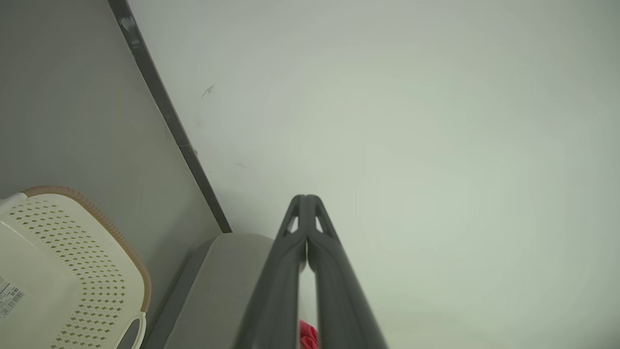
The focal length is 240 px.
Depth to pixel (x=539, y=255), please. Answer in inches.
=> Roughly 23.8 inches
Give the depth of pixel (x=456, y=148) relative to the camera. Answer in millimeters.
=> Roughly 466 millimeters
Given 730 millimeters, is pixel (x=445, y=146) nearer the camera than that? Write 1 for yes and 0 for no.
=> 1
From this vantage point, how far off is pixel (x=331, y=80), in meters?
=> Roughly 0.435 meters
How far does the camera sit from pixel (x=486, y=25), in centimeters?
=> Roughly 36.6 centimeters
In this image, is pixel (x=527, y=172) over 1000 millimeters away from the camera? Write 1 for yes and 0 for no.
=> 0
